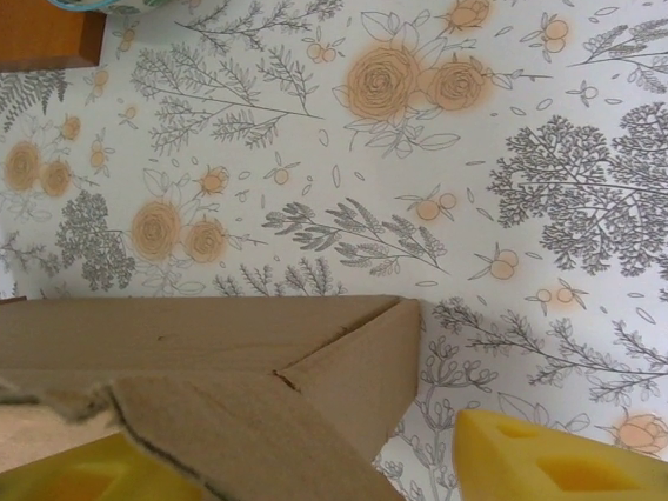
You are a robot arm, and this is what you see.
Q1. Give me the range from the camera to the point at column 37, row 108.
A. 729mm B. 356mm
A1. B. 356mm

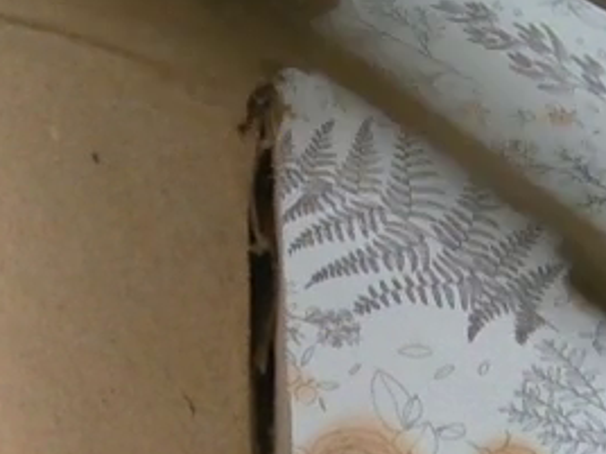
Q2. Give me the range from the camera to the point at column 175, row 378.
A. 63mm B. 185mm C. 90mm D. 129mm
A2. C. 90mm

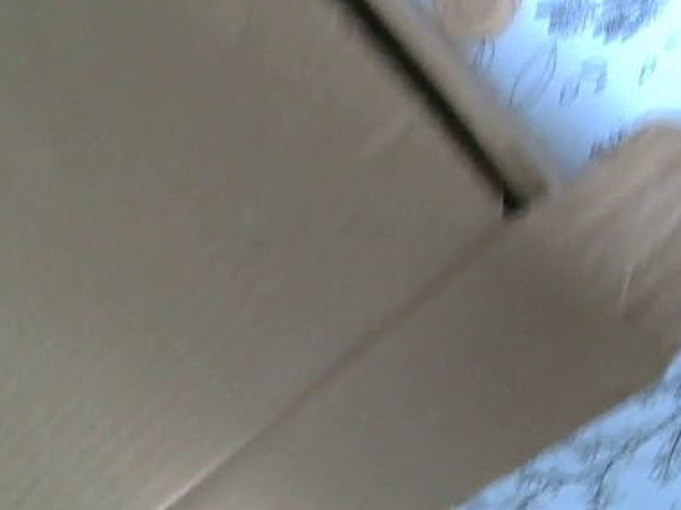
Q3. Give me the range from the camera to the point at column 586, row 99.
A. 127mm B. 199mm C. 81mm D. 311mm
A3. B. 199mm

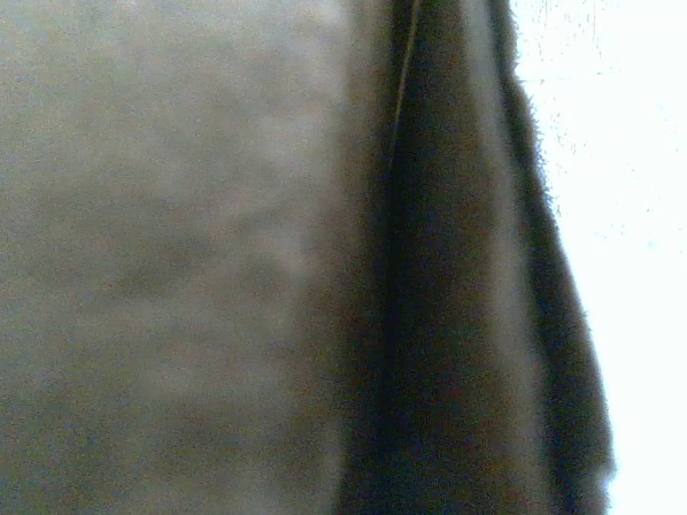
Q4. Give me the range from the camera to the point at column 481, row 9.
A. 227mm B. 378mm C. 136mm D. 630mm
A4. C. 136mm

